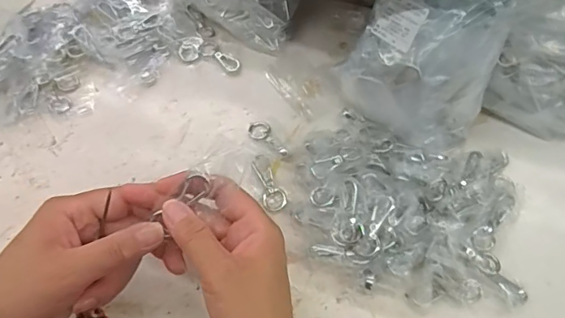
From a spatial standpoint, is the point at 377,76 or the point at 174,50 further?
the point at 174,50

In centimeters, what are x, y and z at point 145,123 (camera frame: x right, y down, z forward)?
(-14.4, -3.7, 49.2)

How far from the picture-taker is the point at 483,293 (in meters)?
0.411

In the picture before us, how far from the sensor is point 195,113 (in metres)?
0.502

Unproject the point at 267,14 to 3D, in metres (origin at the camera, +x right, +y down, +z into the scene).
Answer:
(-0.016, -0.157, 0.506)

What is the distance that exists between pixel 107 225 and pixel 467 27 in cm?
32.3

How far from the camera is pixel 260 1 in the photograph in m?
0.499

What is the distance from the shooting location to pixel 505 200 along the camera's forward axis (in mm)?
421

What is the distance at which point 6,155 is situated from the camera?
0.471 m

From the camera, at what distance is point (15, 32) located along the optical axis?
0.516m

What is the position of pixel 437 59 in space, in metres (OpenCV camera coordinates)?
(0.131, -0.084, 0.396)

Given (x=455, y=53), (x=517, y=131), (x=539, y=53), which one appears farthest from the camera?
(x=517, y=131)

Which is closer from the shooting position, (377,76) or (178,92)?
(377,76)

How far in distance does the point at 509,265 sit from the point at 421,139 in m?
0.135

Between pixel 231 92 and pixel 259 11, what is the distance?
91 mm

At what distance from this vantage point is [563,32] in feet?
1.339

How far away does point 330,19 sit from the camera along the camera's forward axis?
0.573 meters

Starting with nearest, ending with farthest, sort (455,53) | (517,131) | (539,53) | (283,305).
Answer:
(283,305) < (455,53) < (539,53) < (517,131)

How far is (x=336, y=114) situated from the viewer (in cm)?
50.1

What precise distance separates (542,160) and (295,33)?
0.994 ft

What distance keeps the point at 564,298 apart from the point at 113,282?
0.385 metres

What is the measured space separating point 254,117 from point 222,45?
0.110m

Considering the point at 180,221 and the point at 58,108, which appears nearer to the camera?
the point at 180,221
